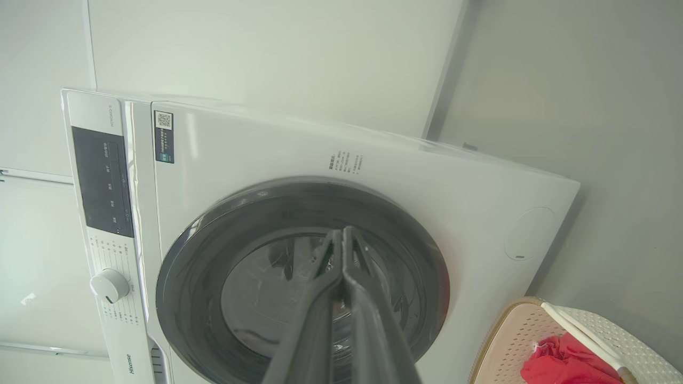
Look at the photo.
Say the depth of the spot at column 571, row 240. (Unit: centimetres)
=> 47.4 centimeters
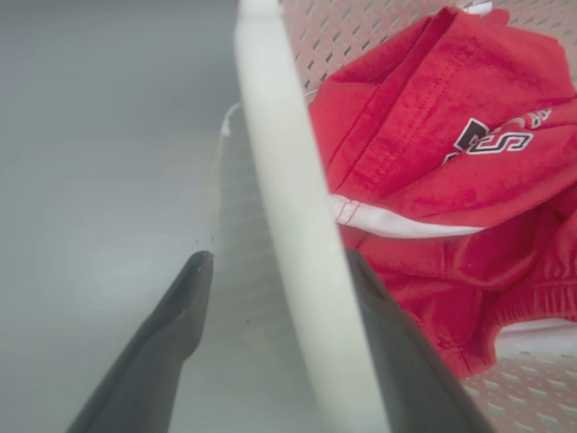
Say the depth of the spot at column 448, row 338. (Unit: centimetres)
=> 17.5 centimeters
